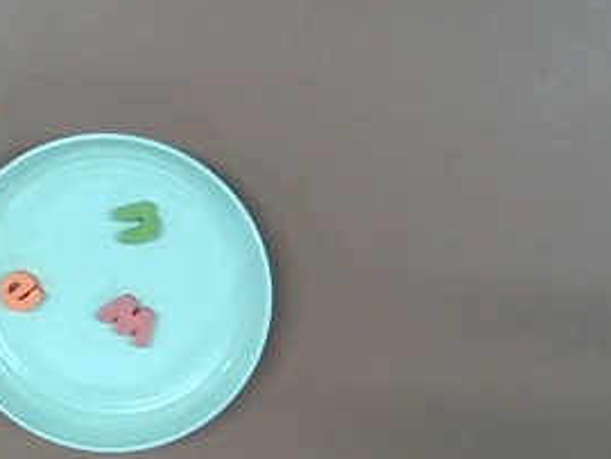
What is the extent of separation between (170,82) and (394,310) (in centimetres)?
19.9

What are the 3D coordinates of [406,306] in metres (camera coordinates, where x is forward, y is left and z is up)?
(0.563, -0.062, -0.048)

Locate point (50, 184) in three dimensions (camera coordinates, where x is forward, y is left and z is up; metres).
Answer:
(0.520, 0.155, 0.028)

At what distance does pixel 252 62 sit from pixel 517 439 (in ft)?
0.971

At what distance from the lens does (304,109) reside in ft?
1.753

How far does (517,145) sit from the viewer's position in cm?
55.1

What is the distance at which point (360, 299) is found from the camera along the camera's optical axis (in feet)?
1.834

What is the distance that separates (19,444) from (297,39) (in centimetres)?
31.4

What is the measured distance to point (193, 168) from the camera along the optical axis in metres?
0.513

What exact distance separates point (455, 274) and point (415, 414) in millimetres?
95

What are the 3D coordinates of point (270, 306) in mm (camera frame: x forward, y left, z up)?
(529, 22, -46)

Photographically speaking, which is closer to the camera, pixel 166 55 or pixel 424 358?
pixel 166 55

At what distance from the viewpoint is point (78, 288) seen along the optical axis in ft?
1.756

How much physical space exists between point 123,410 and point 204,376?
57mm

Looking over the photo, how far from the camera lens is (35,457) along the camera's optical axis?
21.97 inches

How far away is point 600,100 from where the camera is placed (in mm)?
551

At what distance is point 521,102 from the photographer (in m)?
0.546

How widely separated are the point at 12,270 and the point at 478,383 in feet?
0.997

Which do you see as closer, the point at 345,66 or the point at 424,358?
the point at 345,66

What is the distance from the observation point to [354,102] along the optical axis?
21.14 inches
